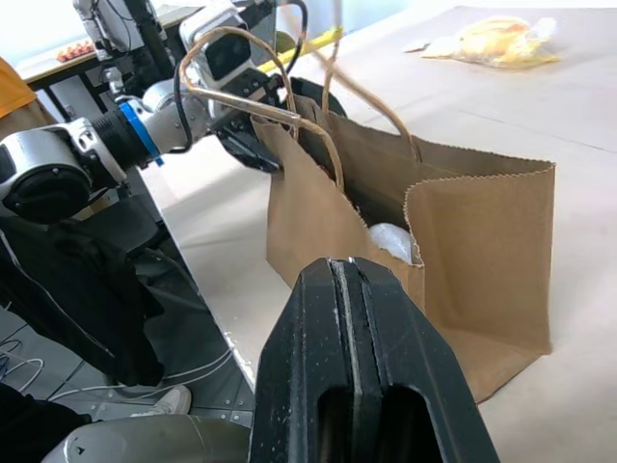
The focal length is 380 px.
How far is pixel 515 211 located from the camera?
0.168 metres

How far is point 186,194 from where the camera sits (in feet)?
1.658

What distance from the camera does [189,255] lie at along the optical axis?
400 millimetres

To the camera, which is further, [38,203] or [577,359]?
[38,203]

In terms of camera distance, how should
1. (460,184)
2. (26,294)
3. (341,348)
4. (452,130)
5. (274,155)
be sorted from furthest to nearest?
(26,294) → (452,130) → (274,155) → (460,184) → (341,348)

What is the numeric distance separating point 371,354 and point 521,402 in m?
0.193

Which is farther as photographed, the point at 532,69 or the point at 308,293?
the point at 532,69

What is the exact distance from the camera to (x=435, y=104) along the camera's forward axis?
49.1cm

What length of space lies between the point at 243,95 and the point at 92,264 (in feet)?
2.825

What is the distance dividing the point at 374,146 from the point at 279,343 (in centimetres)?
19.6

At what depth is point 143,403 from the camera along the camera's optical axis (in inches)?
48.06

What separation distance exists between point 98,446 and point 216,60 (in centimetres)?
37.3

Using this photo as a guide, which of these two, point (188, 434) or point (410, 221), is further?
point (188, 434)

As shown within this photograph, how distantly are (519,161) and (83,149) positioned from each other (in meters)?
0.332

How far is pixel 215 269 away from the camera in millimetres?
371

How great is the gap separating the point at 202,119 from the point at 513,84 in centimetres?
38.7

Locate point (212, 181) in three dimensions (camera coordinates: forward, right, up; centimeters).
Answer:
(51.0, -12.0, 6.8)

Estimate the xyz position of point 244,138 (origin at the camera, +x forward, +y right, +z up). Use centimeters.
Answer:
(30.0, -4.6, 7.4)

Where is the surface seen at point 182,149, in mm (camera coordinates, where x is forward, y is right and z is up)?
(369, -116, 81)

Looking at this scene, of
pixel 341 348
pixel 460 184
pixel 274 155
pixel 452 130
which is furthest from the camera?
pixel 452 130

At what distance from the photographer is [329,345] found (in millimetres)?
61

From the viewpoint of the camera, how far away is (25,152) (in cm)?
30.7

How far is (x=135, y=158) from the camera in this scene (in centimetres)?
35.0
